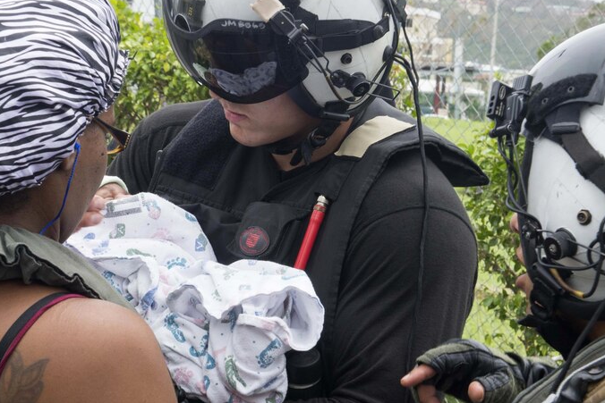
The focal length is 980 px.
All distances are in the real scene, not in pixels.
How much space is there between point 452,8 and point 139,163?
285 centimetres

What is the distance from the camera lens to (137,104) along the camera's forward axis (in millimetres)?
5583

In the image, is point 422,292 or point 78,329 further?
point 422,292

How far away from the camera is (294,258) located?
215 cm

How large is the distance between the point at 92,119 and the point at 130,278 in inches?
21.5

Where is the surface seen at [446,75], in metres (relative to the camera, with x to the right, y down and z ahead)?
(0.75, -0.66, 5.09)

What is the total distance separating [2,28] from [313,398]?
97cm

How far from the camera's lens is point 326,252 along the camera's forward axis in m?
2.09

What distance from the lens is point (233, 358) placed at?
195cm

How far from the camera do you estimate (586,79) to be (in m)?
1.72

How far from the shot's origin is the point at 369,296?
6.63ft

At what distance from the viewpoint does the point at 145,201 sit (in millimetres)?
2253

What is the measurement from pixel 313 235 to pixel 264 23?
18.6 inches

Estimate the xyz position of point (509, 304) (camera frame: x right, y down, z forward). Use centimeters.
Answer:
(100, 50, 474)

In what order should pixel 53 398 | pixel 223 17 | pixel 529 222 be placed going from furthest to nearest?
pixel 223 17 → pixel 529 222 → pixel 53 398

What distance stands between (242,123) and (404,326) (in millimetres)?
617

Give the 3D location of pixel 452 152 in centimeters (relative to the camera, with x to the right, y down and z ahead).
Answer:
(34, -11, 224)

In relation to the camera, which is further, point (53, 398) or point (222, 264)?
point (222, 264)

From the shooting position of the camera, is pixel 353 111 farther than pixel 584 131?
Yes

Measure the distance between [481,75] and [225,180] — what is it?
2898mm

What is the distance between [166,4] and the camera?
2329 millimetres

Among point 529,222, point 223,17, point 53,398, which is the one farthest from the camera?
point 223,17

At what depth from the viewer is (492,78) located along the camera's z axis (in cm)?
482
